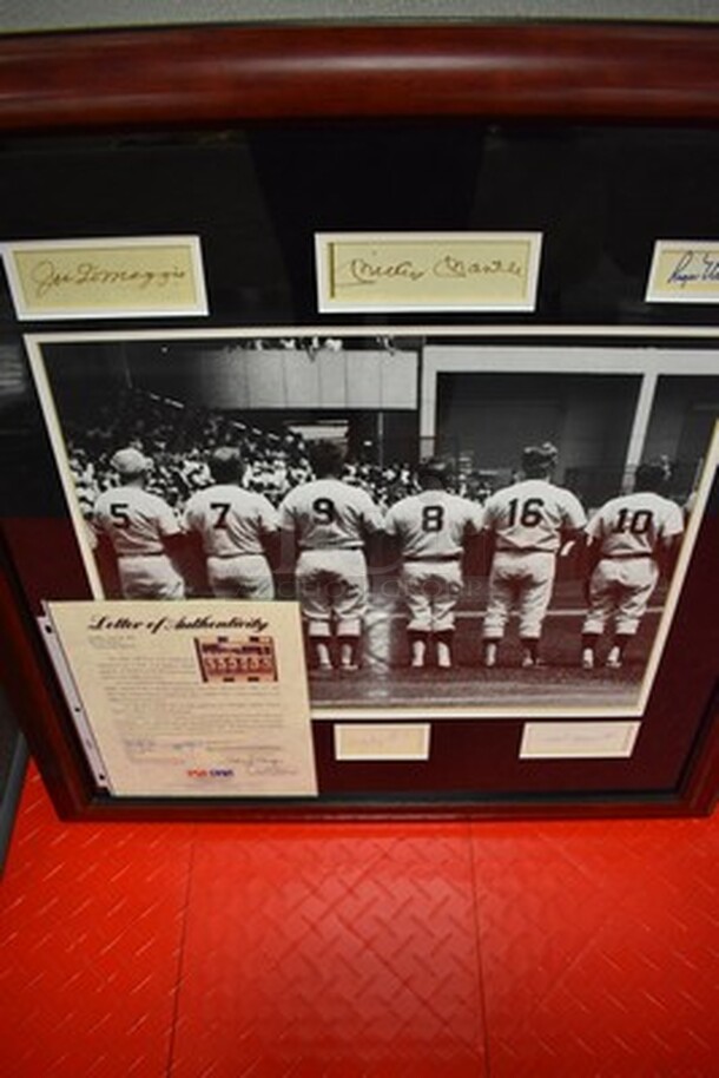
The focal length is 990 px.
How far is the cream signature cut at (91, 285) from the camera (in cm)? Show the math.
Edge pixels: (7, 282), (205, 275)
Real span ≈ 11.5 cm
Apparent span = √((205 − 7)² + (282 − 275)²) = 198 px
Distance = focal length × real span ÷ apparent span = 990 × 11.5 ÷ 198 = 57.5 cm
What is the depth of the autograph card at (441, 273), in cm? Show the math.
Edge pixels: (315, 273), (539, 273)
Real span ≈ 13.0 cm
Apparent span = 539 − 315 = 224 px
Distance = focal length × real span ÷ apparent span = 990 × 13.0 ÷ 224 = 57.5 cm
